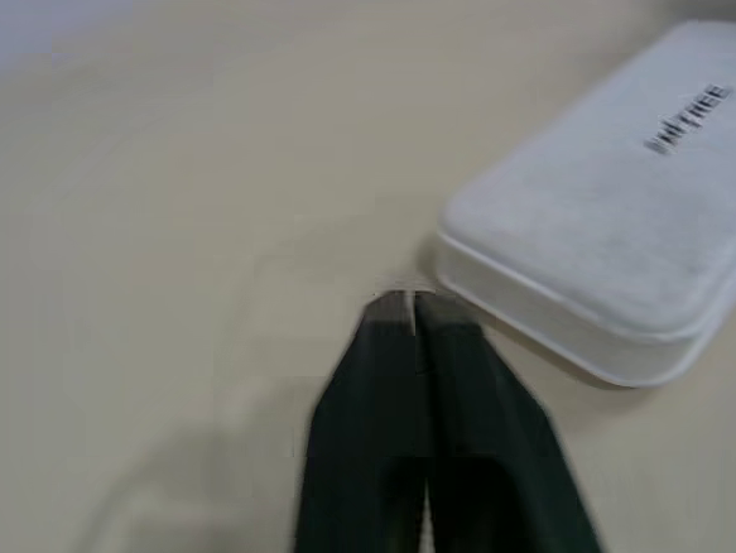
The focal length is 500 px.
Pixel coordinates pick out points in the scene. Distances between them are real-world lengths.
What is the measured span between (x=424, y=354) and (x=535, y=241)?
8.3cm

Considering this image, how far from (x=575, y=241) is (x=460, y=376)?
0.294 feet

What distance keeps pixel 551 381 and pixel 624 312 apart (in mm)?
32

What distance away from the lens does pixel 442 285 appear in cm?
17.5

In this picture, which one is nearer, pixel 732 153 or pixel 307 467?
pixel 307 467

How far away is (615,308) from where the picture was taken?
0.124m

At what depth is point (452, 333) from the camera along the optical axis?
0.072 metres

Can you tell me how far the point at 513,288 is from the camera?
5.66 inches

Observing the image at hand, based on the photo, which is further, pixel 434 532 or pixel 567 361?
pixel 567 361

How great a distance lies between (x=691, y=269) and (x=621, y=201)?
0.029m

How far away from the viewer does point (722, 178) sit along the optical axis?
5.82 inches

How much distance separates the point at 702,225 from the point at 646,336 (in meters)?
0.041

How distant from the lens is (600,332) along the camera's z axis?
0.129 metres

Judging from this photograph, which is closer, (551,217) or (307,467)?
(307,467)

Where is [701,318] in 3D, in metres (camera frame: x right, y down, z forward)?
(0.083, 0.011, 0.121)

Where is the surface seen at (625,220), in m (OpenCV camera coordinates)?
(0.074, -0.016, 0.141)

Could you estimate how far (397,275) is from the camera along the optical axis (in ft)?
0.601

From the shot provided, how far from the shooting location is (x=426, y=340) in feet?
0.243

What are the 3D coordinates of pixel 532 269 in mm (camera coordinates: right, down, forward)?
(45, -2, 137)

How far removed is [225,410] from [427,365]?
0.110 metres

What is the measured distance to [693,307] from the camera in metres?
0.120
